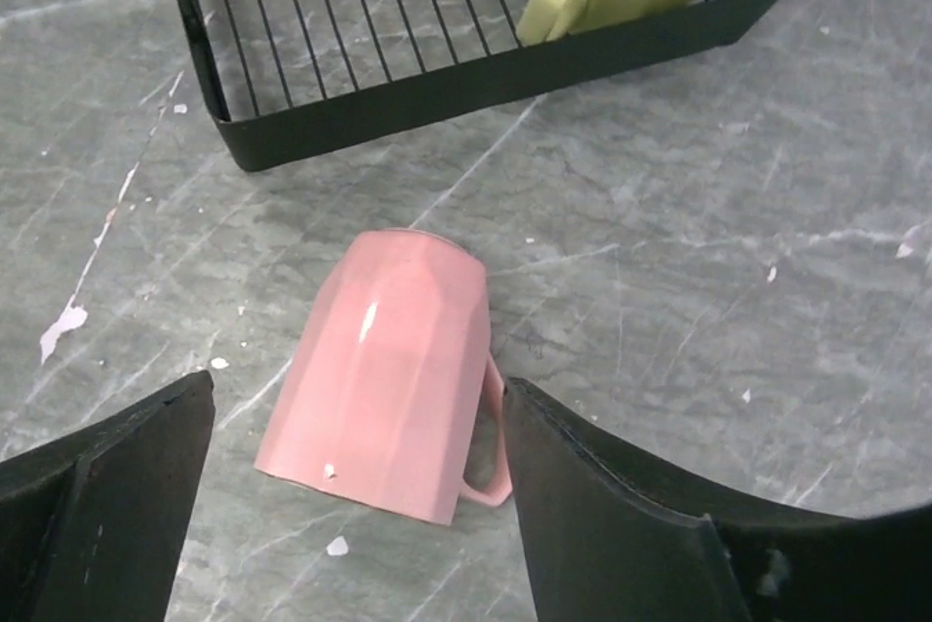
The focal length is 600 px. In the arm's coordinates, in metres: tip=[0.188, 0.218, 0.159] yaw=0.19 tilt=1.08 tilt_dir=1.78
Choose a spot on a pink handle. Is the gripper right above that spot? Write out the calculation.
Pink handle: pixel (495, 491)
Where the gripper would land: (367, 407)
Gap right in the picture: about 0.058 m
Gap up in the picture: about -0.036 m
Picture right, in the arm's axes = (cos(yaw), sin(yaw)) = (cos(0.19), sin(0.19)) = (0.982, 0.189)
Picture up, in the arm's axes = (-sin(yaw), cos(yaw)) = (-0.189, 0.982)
Move = gap right * picture right + gap up * picture up = 0.058 * (0.982, 0.189) + (-0.036) * (-0.189, 0.982) = (0.064, -0.024) m
Target = tip + move = (0.188, 0.218) + (0.064, -0.024) = (0.252, 0.194) m
Distance to move = sqrt(0.064^2 + (-0.024)^2) = 0.068 m
Lined up (within 0.02 m)? 0.068 >= 0.02, so no
